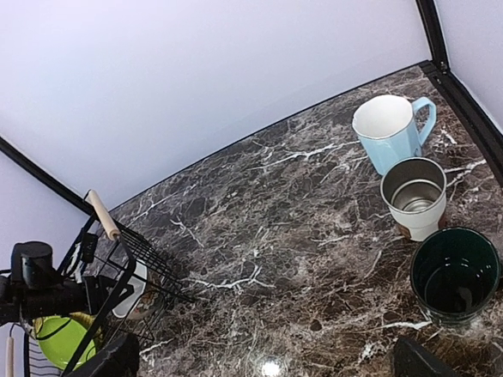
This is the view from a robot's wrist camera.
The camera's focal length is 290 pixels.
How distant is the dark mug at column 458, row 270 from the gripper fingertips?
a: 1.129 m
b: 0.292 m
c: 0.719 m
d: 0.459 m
b
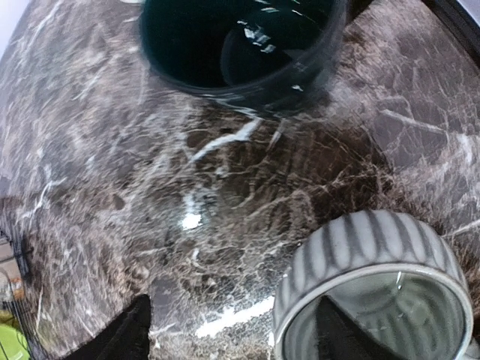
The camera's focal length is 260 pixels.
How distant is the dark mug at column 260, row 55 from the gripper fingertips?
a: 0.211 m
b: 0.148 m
b
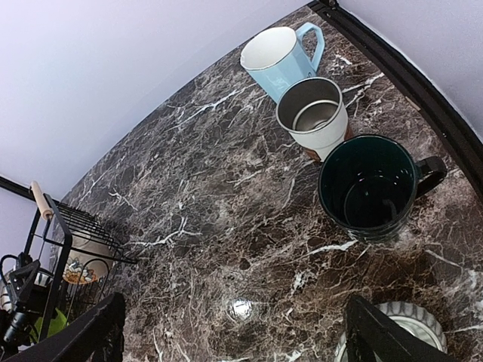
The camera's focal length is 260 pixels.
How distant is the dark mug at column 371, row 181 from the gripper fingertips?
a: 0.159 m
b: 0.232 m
b
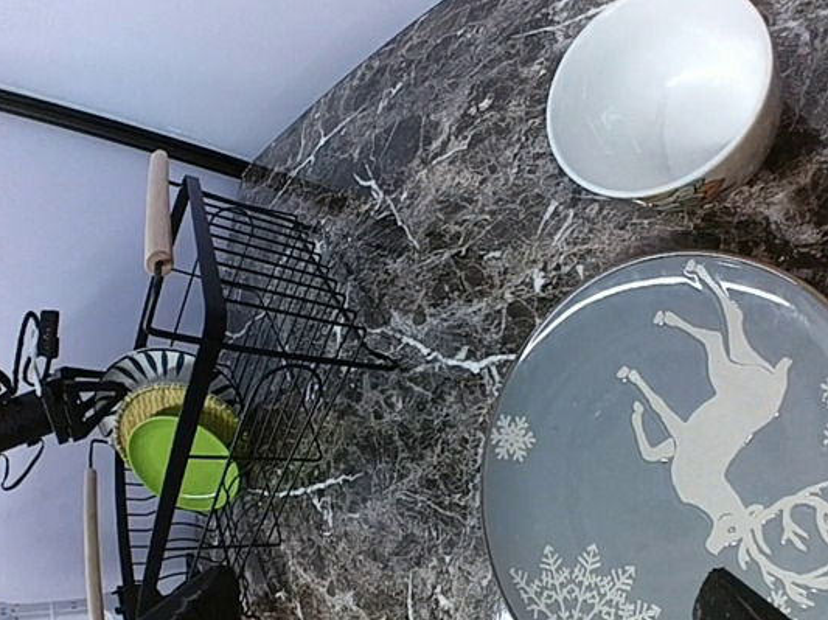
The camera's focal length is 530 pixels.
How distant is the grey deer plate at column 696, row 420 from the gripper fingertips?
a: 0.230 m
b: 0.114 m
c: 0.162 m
c
